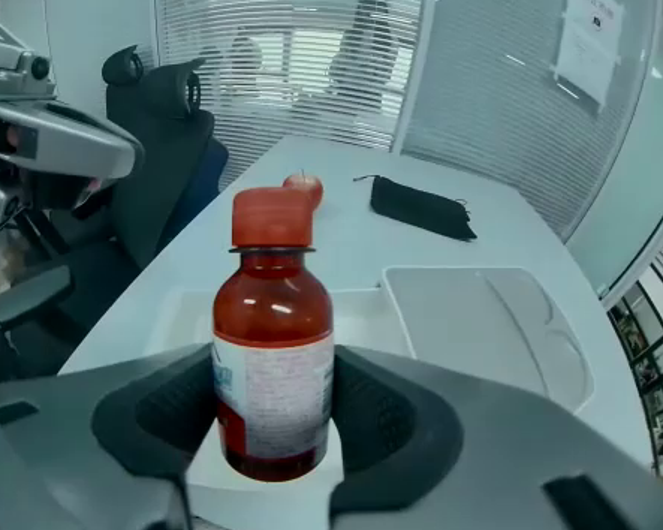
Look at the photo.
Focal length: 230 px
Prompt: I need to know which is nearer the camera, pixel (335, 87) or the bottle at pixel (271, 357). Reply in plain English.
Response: That would be the bottle at pixel (271, 357).

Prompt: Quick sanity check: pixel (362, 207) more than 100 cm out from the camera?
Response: no

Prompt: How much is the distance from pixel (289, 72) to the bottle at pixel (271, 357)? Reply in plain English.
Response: About 92.4 cm.

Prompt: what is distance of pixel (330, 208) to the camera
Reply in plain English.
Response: 45.5 cm, roughly.

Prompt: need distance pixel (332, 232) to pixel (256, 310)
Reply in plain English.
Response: Close to 34.4 cm.

